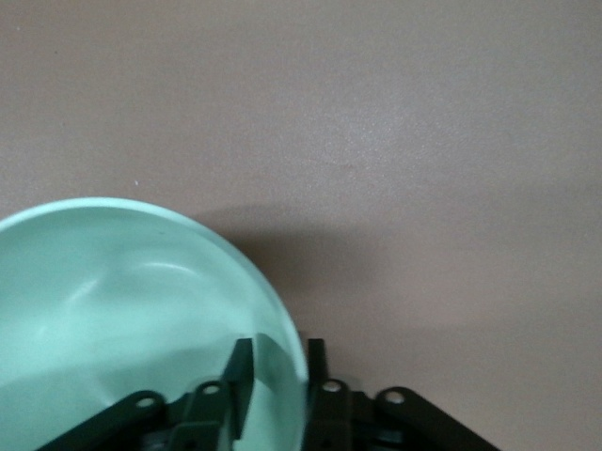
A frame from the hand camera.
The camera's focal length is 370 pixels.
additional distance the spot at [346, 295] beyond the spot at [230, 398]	4.5 centimeters
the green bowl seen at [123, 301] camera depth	16.3 centimeters
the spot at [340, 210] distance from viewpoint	16.0 centimeters
